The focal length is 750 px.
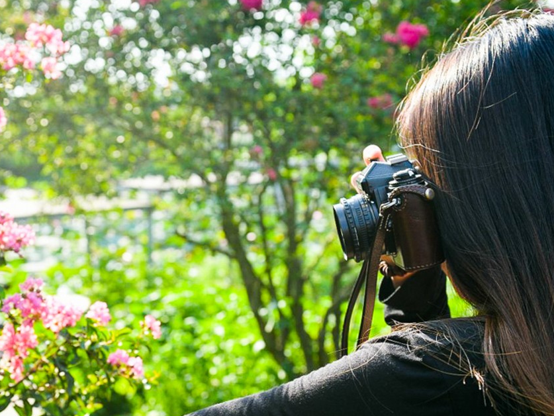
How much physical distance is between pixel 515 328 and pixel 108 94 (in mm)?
2990

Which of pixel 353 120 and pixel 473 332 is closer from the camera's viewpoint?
pixel 473 332

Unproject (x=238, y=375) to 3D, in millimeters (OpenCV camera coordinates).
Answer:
(-216, 930, 4087)

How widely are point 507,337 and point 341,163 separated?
103 inches

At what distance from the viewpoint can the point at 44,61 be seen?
2.03 m

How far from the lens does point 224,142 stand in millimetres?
3799

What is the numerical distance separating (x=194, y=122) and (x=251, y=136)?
32 cm

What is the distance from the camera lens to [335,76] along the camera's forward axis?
345 cm

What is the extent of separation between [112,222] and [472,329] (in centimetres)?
437

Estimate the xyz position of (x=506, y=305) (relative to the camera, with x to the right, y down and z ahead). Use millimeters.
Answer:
(306, 133, 1042)

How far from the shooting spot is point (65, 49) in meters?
2.09

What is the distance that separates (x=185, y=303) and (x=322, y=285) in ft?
2.94

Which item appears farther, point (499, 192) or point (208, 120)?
point (208, 120)

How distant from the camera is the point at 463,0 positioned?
3.58 m

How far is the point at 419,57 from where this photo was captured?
3.46 meters

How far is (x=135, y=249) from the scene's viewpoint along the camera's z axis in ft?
17.8

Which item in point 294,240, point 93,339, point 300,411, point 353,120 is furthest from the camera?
point 294,240

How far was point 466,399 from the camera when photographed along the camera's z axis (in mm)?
965

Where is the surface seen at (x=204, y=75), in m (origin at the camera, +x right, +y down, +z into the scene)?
(-0.34, -0.60, 3.47)

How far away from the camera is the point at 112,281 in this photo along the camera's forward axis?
16.0 feet

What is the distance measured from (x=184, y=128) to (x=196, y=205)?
0.51 m

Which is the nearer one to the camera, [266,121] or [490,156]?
[490,156]

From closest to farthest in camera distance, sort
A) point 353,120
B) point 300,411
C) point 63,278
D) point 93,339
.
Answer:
point 300,411 → point 93,339 → point 353,120 → point 63,278
